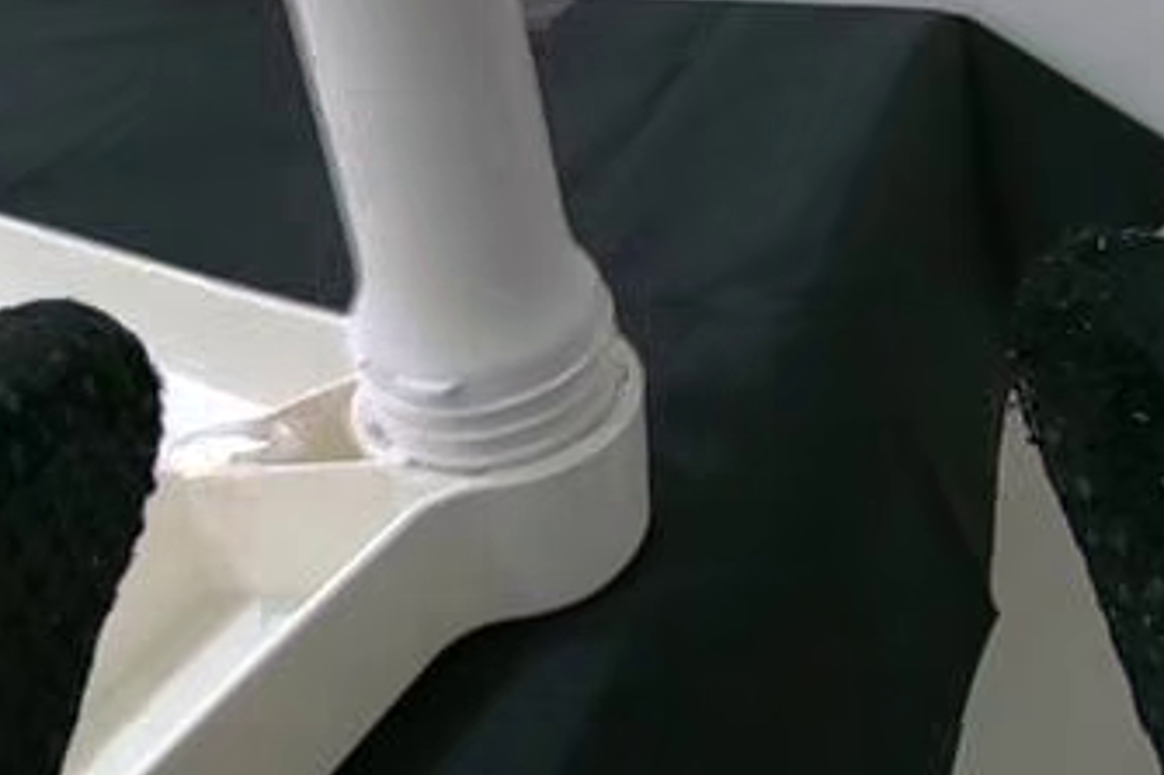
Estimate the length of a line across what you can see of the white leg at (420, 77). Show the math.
Actual span ≈ 3.7 cm
Opposite edges: (315, 97), (530, 57)
Span in pixels = sqrt((530 - 315)^2 + (97 - 57)^2) = 219 px
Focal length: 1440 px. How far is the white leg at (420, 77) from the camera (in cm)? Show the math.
Distance = focal length * actual span / span in pixels = 1440 * 3.7 / 219 = 24.3 cm
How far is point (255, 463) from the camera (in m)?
0.275
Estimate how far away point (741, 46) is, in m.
0.483
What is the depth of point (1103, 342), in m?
0.089
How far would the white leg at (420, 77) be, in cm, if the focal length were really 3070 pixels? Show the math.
Distance = focal length * actual span / span in pixels = 3070 * 3.7 / 219 = 51.9 cm
